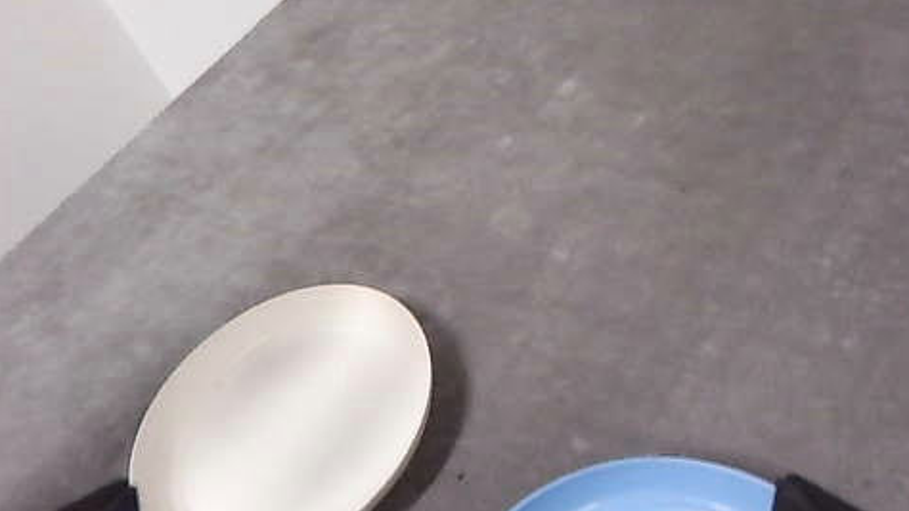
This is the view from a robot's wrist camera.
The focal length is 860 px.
Suppose the photo fades out column by column, beginning on the left. Is the white plate at pixel (284, 425) gone before the middle of the picture?
yes

Would a gripper entering from the left border of the photo reach the white plate at pixel (284, 425) sooner than one entering from the right border?
yes

